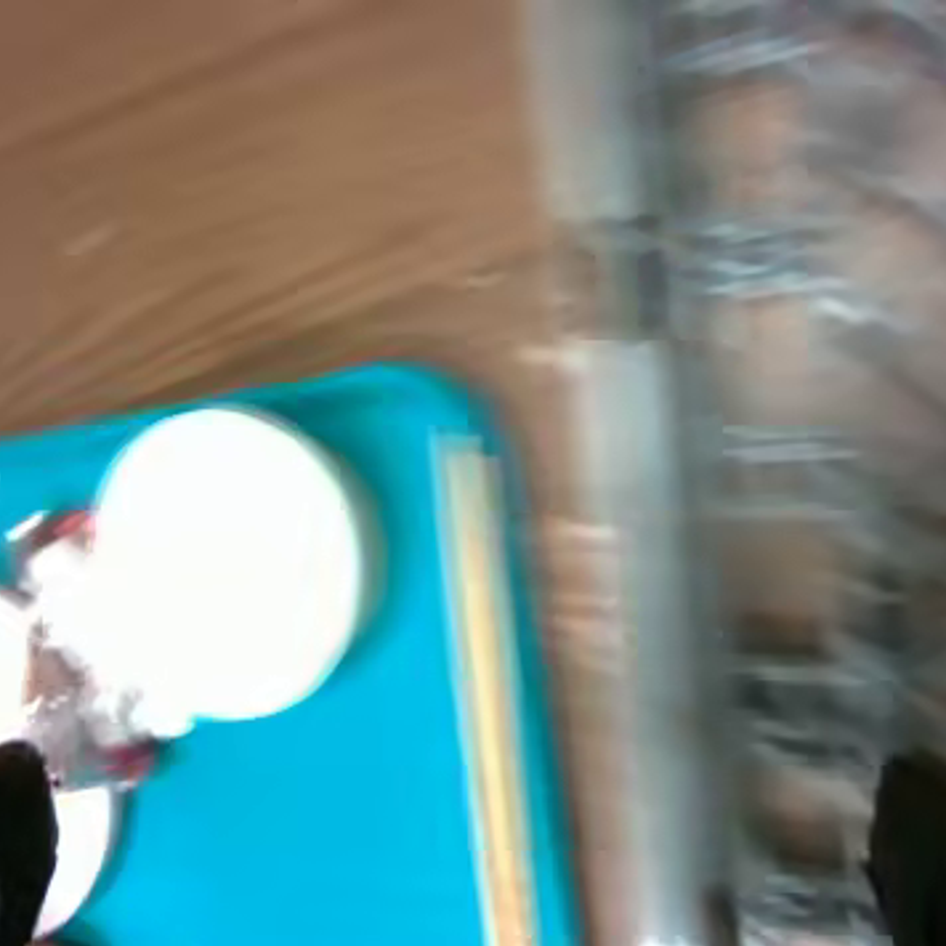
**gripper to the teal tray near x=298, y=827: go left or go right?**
left

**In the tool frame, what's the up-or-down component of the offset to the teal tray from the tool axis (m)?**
down by 0.234 metres

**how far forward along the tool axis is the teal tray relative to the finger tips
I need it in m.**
around 0.214 metres

